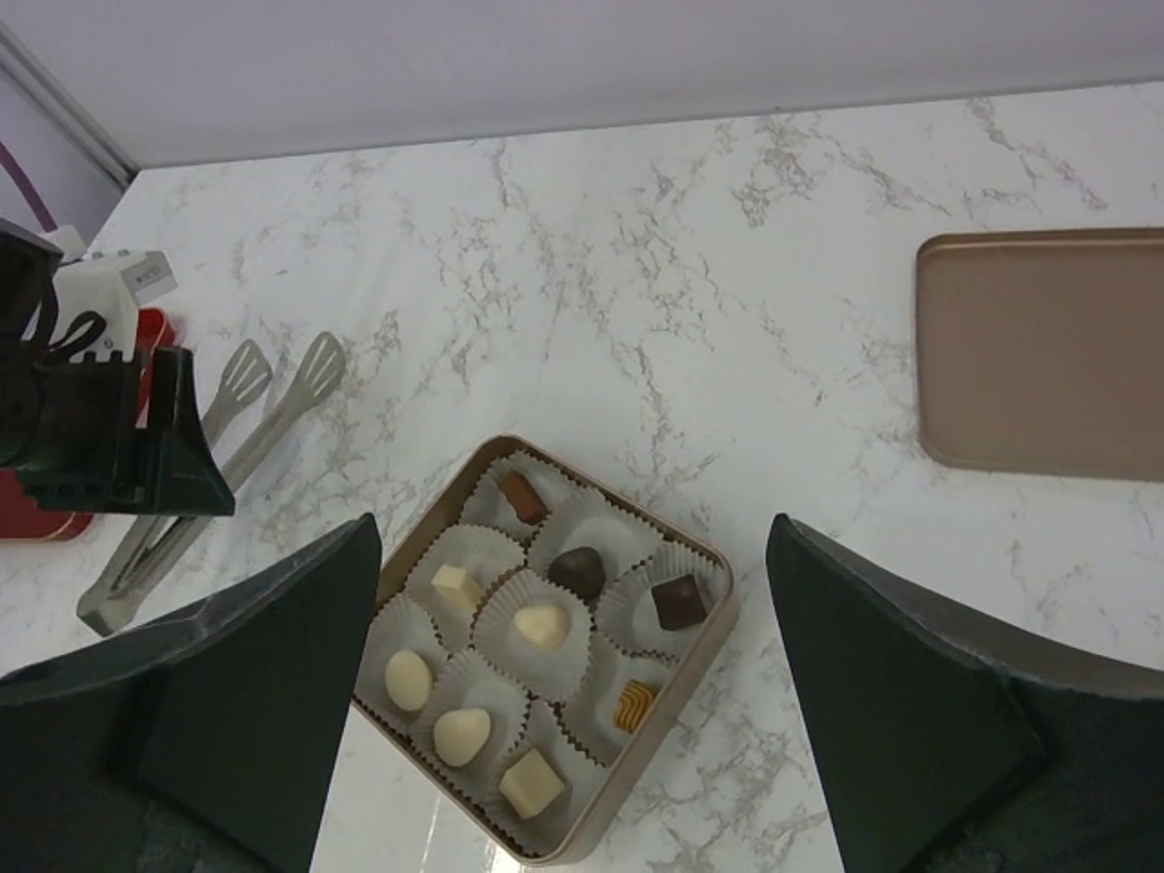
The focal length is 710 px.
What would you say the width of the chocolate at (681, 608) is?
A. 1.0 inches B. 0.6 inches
A.
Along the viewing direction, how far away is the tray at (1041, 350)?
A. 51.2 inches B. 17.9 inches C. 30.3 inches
B.
